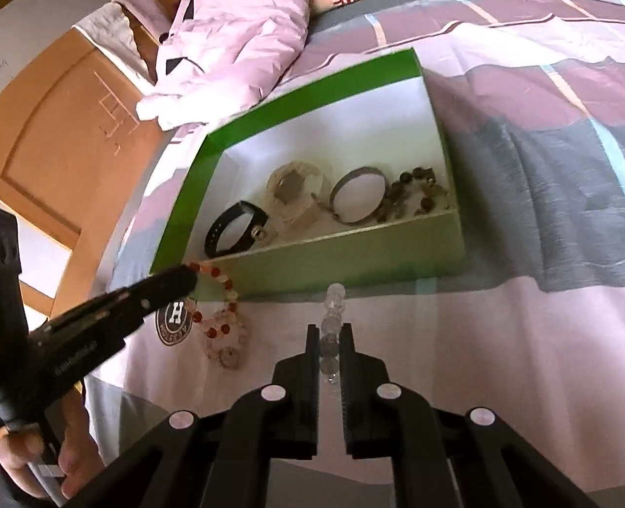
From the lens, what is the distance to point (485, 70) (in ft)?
0.85

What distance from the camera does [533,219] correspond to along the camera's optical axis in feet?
0.56

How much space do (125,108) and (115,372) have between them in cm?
60.1

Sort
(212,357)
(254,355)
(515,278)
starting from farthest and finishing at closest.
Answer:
1. (212,357)
2. (254,355)
3. (515,278)

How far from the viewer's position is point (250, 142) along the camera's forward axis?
1.199 feet

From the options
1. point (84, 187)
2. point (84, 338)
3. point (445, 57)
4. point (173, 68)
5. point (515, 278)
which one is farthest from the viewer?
point (173, 68)

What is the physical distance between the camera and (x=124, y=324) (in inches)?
4.98

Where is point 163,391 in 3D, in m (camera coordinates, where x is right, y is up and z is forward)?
(-0.171, -0.153, 0.287)

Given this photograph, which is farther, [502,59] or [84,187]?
[84,187]

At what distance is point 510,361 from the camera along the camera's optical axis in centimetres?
14.4

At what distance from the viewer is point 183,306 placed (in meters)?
0.33

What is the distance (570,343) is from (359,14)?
746 millimetres

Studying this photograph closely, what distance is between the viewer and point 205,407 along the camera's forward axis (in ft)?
0.81

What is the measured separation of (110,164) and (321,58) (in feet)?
1.67

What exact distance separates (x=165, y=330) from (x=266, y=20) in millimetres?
604

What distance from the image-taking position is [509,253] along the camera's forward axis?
17.1cm

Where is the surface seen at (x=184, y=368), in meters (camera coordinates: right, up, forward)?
(-0.138, -0.120, 0.286)

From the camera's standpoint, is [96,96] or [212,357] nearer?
[212,357]

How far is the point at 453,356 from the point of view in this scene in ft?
0.55

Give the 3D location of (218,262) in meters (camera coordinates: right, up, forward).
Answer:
(-0.071, -0.006, 0.220)

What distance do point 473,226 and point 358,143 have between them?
160 mm

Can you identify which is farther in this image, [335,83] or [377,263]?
[335,83]

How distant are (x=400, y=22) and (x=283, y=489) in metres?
0.68
